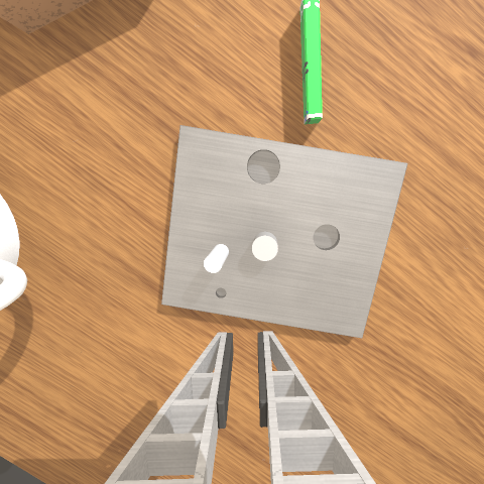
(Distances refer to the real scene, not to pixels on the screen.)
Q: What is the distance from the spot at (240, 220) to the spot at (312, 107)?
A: 2.7 inches
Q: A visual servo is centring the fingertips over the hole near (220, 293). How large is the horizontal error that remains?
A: 0.9 inches
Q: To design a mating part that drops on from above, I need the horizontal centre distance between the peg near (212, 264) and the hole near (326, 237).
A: 2.4 inches
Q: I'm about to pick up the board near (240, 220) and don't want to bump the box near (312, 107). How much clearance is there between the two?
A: 0.5 inches
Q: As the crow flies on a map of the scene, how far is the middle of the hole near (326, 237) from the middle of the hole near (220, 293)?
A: 2.7 inches
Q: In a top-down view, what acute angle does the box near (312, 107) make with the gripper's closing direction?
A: 87°
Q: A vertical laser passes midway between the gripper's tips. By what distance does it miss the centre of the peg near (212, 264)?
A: 1.0 inches
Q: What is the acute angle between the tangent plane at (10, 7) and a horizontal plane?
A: 90°
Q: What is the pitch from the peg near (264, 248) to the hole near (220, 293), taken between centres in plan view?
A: 1.6 inches
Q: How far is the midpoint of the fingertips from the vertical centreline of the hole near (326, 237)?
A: 1.9 inches
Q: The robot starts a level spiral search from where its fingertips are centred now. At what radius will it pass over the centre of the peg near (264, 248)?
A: 0.8 inches
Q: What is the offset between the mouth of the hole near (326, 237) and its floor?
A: 0.2 inches
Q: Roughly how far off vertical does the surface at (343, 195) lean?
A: 90°
